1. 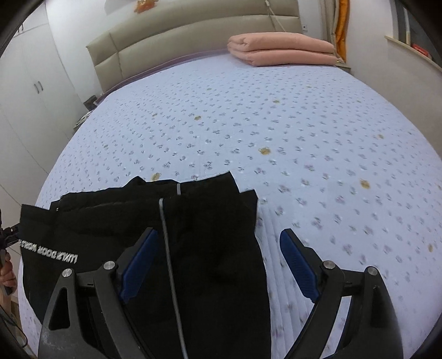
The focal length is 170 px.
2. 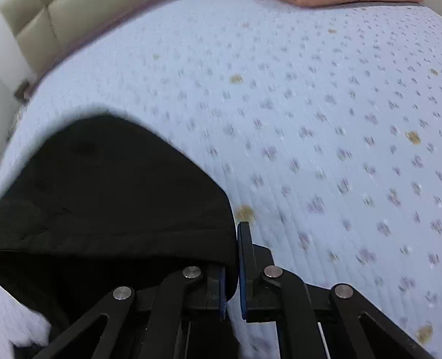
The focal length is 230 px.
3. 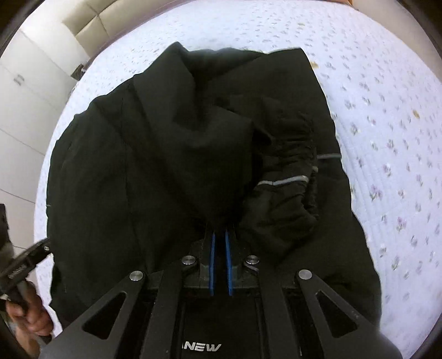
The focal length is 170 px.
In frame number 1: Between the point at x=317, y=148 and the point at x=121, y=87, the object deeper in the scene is the point at x=121, y=87.
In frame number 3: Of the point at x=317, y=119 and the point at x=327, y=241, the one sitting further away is the point at x=317, y=119.
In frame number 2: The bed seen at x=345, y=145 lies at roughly twenty-three centimetres from the camera.
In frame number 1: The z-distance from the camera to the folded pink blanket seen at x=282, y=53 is sixty centimetres.
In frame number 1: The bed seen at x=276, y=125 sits thirty-two centimetres from the camera.
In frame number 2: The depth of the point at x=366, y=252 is seventeen centimetres.
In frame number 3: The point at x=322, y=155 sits thirteen centimetres from the camera.
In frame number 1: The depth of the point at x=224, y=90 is forty-nine centimetres.
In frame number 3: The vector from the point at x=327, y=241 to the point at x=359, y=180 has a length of seven centimetres.
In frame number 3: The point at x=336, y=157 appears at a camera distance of thirteen centimetres.
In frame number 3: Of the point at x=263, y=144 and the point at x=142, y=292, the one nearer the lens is the point at x=142, y=292.
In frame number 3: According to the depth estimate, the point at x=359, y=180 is twelve centimetres from the camera.
